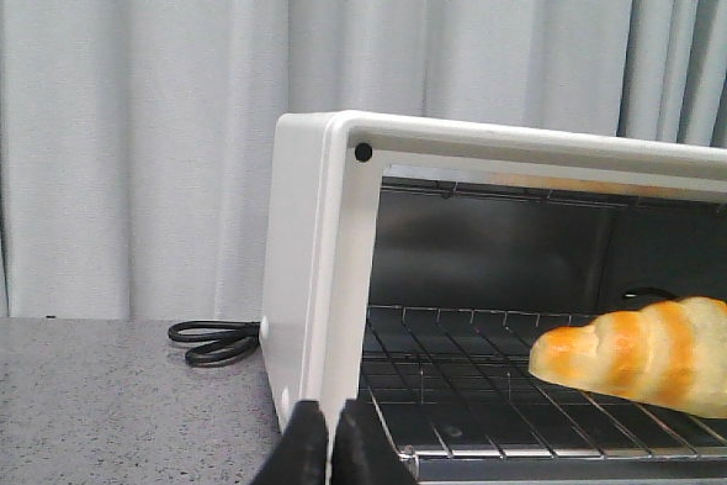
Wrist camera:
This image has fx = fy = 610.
left or right from the fingertips to the bread: Right
forward fingertip travel left to the bread: 6.3 inches
